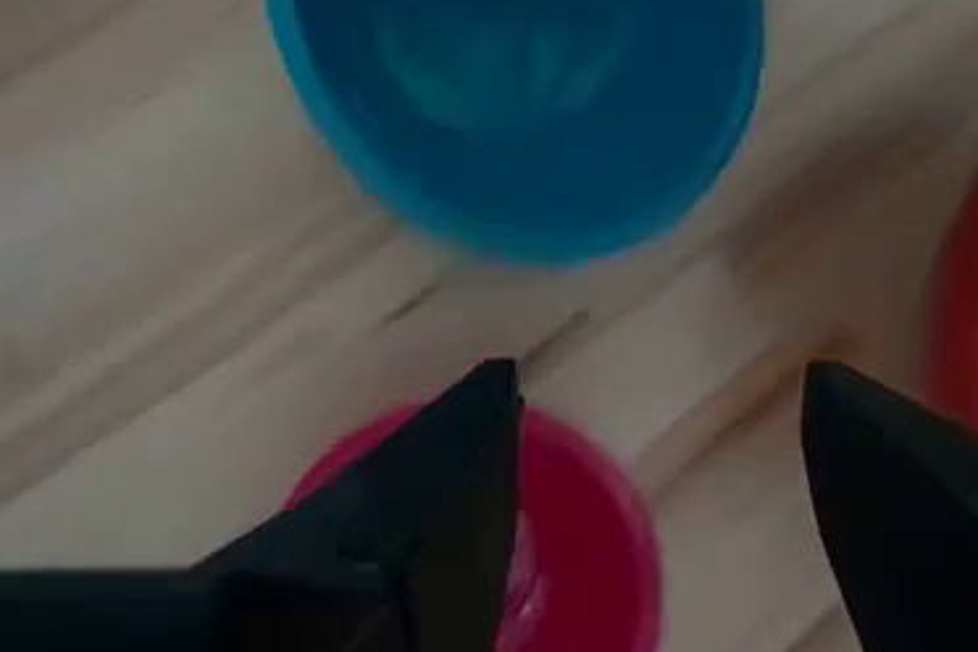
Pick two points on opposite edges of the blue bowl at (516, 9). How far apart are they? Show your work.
Real span: about 14.0 cm
Opposite edges: (272, 18), (761, 18)
Span in pixels = 761 - 272 = 489 px
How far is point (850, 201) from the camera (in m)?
0.335
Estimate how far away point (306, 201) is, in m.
0.289
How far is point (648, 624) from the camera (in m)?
0.265
